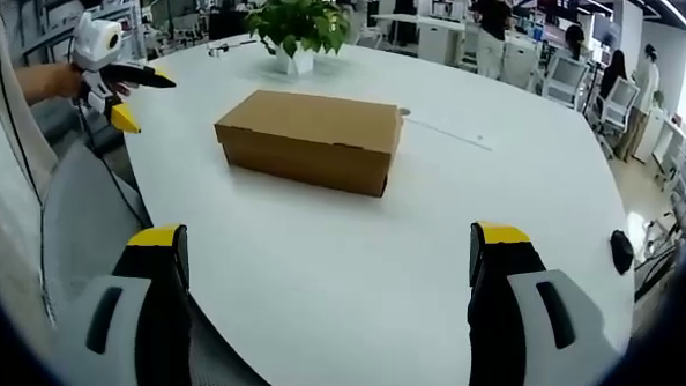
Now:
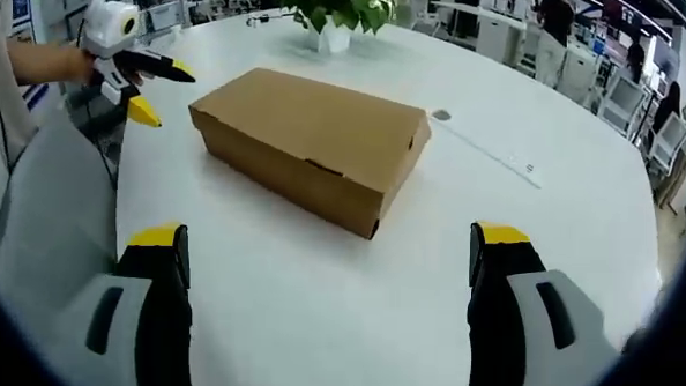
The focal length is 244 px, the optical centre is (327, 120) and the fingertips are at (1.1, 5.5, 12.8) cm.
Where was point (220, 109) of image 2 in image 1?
[245, 122]
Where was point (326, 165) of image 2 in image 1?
[349, 144]
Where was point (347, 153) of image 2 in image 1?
[357, 136]
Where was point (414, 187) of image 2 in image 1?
[398, 160]
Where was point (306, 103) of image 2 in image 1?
[313, 111]
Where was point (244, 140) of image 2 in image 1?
[268, 141]
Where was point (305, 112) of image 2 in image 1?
[316, 117]
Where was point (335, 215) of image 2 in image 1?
[349, 184]
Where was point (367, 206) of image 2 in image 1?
[377, 168]
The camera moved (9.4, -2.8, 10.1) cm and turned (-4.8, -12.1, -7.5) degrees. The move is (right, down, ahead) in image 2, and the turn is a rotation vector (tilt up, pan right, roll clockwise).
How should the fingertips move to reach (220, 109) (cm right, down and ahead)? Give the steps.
Match in image 1: (245, 122)
Lens distortion: small
Corrected for the turn = (245, 122) rotated by (4.8, 12.1, 7.5) degrees = (301, 95)
Disparity in x = 301 - 220 = 81 px
Pixels from centre = 301 - 327 = -26 px
Depth = (focal length * move right - pixels from centre * move ahead) / disparity = (244 * 9.4 - (-26) * 10.1) / 81 = (2293.6 - (-262.6)) / 81 = 2556.2 / 81 = 31.6 cm
Right of the camera ≈ -15.0 cm
Down from the camera ≈ -1.6 cm
Offset = (right, down, depth) - fingertips = (-15.0, -1.6, 31.6) - (1.1, 5.5, 12.8) = (-16.1, -7.1, 18.8) cm
If I closed now, would that point be between the fingertips? no
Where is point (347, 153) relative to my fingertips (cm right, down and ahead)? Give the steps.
Match in image 1: (357, 136)
Lens distortion: small
Corrected for the turn = (357, 136) rotated by (4.8, 12.1, 7.5) degrees = (410, 123)
Disparity in x = 410 - 347 = 63 px
Pixels from centre = 410 - 327 = 83 px
Depth = (focal length * move right - pixels from centre * move ahead) / disparity = (244 * 9.4 - 83 * 10.1) / 63 = (2293.6 - 838.3) / 63 = 1455.3 / 63 = 23.1 cm
Right of the camera = (x - centre x) * depth / focal length = (347 - 327) * 23.1 / 244 = 1.9 cm
Down from the camera = (y - centre y) * depth / focal length = (153 - 120) * 23.1 / 244 = 3.1 cm
Offset = (right, down, depth) - fingertips = (1.9, 3.1, 23.1) - (1.1, 5.5, 12.8) = (0.8, -2.4, 10.3) cm
If I closed now, would that point be between the fingertips? no
